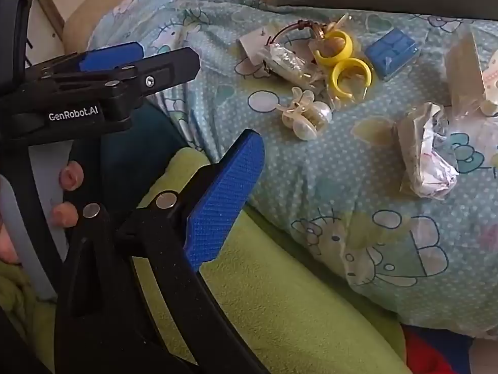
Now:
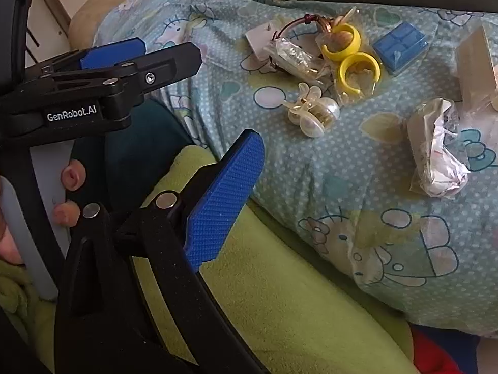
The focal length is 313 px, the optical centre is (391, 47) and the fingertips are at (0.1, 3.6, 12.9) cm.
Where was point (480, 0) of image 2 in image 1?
[470, 7]
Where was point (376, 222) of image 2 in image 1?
[368, 223]
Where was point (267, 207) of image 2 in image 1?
[261, 209]
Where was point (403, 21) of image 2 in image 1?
[394, 27]
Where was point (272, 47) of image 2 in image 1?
[266, 52]
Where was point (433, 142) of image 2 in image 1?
[423, 144]
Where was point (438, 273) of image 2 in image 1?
[428, 273]
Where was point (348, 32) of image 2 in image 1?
[340, 38]
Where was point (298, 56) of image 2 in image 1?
[292, 61]
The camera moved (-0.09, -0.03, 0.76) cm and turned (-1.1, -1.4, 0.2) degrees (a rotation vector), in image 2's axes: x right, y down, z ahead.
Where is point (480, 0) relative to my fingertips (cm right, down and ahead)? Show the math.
In image 1: (470, 7)
Lens distortion: small
Without the rotation = (470, 7) rotated by (1.1, 1.4, -0.2) degrees = (478, 0)
Shift in x = 478 - 480 = -2 px, too small to triangulate
Estimated depth ≈ 31.1 cm
Right of the camera ≈ 9.2 cm
Down from the camera ≈ -4.8 cm
From the fingertips = (right, down, depth) - fingertips = (9.2, -4.8, 31.1) - (0.1, 3.6, 12.9) = (9.1, -8.4, 18.2) cm
Between the fingers? no
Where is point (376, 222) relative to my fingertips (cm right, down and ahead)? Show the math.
In image 1: (368, 223)
Lens distortion: too large to triangulate
Estimated depth ≈ 20.5 cm
Right of the camera ≈ -1.1 cm
Down from the camera ≈ 12.9 cm
From the fingertips = (right, down, depth) - fingertips = (-1.1, 12.9, 20.5) - (0.1, 3.6, 12.9) = (-1.2, 9.3, 7.6) cm
Between the fingers? no
